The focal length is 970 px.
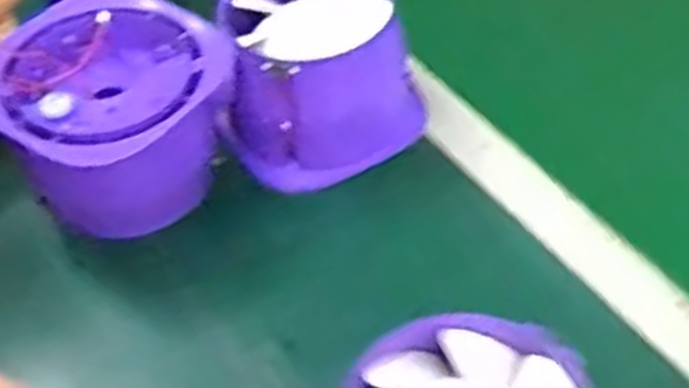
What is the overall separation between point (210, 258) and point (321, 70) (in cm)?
14.8

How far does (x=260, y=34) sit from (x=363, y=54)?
7.9 cm

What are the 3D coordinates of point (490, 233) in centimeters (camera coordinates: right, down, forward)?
(9.7, 2.6, 63.8)

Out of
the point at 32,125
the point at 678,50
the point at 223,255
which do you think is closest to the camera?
the point at 32,125

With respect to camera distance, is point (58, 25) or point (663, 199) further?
point (663, 199)

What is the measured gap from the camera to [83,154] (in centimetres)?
56.2

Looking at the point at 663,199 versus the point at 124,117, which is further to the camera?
the point at 663,199

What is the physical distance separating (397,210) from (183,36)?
0.602ft

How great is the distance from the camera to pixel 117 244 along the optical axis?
0.652m

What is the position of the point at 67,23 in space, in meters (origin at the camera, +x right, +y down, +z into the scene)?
(-0.179, -0.111, 0.629)

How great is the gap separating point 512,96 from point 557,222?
1.914ft

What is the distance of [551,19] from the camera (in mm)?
1145

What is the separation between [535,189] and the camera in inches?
25.82

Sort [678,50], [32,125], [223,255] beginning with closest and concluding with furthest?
1. [32,125]
2. [223,255]
3. [678,50]

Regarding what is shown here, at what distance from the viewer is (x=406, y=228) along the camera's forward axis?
652mm

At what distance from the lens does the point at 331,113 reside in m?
0.632

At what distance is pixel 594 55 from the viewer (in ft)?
3.694

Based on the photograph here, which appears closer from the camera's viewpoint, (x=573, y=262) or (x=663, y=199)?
(x=573, y=262)

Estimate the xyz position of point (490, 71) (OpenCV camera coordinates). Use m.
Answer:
(0.184, -0.154, 1.209)

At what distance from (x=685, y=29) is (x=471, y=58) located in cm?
26.8

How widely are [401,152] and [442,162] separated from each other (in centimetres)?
3.0

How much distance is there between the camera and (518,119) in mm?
1205

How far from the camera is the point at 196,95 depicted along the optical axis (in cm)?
58.8
